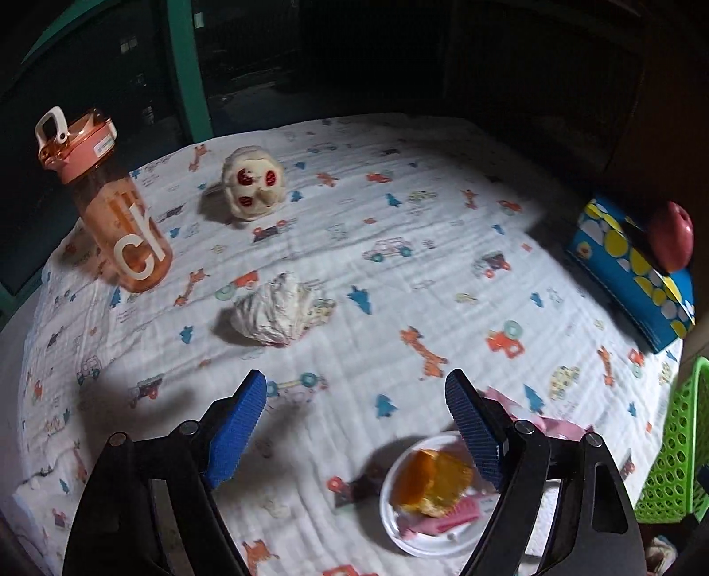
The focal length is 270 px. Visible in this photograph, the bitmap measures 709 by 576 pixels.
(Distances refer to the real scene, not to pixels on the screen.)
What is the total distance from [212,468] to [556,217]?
50.1cm

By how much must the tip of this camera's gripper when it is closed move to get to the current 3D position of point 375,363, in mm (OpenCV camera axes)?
(17, 14, 83)

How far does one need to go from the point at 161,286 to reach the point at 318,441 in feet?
0.789

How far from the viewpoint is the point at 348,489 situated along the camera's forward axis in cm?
15.7

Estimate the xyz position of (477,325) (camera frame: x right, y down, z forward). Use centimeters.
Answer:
(11.4, 2.2, 23.2)

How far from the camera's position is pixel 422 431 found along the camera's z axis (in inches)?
7.14

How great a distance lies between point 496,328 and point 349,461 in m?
0.174

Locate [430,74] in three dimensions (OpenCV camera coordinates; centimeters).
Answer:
(19.0, -55.8, 47.6)

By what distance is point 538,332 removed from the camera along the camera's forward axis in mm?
225

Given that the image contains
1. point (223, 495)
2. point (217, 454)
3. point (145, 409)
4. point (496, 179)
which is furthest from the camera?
point (496, 179)

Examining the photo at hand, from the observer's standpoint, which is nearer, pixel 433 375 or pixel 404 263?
pixel 433 375

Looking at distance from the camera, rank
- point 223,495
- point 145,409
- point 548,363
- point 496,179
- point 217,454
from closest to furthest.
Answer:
point 217,454 → point 223,495 → point 145,409 → point 548,363 → point 496,179

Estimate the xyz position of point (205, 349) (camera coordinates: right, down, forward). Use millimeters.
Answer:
(-132, 43, 217)

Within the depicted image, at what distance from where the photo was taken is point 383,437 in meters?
0.180

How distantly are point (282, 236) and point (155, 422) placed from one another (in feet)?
0.771

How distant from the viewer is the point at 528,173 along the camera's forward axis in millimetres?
423

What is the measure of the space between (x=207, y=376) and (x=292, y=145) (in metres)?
0.413

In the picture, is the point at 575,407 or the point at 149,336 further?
the point at 149,336

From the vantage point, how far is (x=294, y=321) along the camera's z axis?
20.0 cm

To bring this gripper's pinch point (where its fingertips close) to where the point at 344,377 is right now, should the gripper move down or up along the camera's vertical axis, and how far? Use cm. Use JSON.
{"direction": "down", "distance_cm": 2.4}

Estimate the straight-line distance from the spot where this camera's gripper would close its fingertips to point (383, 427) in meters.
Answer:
0.081

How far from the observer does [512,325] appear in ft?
0.759

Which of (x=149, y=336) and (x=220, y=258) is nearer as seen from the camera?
(x=149, y=336)

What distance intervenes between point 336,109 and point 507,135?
0.427 metres

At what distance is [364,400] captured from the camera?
7.72 inches

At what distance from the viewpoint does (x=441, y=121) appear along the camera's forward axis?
519 mm

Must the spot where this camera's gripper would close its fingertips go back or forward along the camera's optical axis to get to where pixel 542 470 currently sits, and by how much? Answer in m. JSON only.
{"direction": "back", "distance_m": 0.081}
